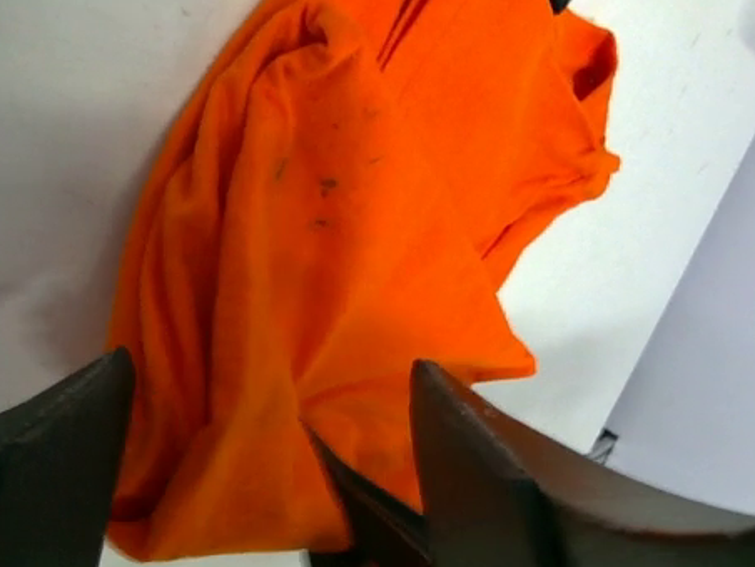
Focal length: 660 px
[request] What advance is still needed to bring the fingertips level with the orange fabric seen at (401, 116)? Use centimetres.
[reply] 10.4 centimeters.
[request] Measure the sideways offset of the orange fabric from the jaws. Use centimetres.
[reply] Right by 4.0 centimeters.
